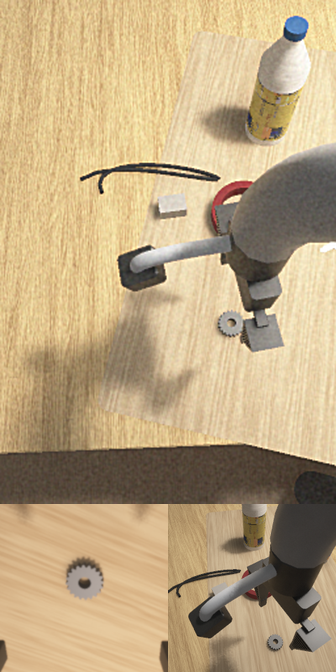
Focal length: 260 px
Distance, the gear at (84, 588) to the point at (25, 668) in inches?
Approximately 5.2 inches
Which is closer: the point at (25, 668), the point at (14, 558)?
The point at (14, 558)
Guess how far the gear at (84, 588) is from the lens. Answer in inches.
Approximately 10.4 inches
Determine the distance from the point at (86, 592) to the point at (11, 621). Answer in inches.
Approximately 3.7 inches
